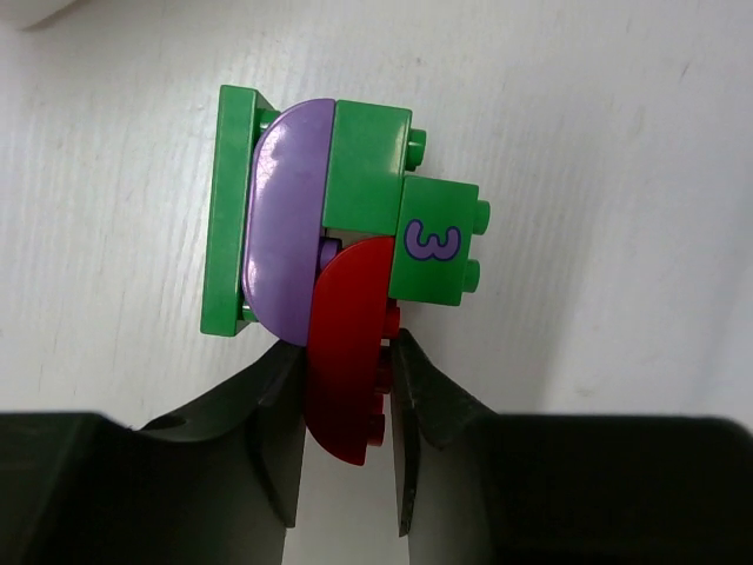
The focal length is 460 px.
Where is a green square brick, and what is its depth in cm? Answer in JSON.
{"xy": [442, 212], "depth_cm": 11.8}
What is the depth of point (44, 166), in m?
0.164
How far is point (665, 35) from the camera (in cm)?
16.4
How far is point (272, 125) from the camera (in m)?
0.116
